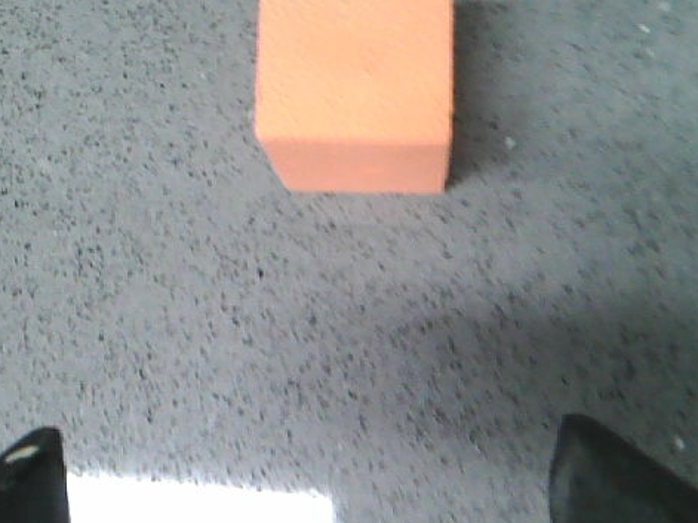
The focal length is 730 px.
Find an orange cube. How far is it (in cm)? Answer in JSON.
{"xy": [357, 28], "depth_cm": 22.7}
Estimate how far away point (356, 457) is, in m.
0.269
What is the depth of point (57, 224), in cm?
29.5
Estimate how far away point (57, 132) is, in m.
0.300
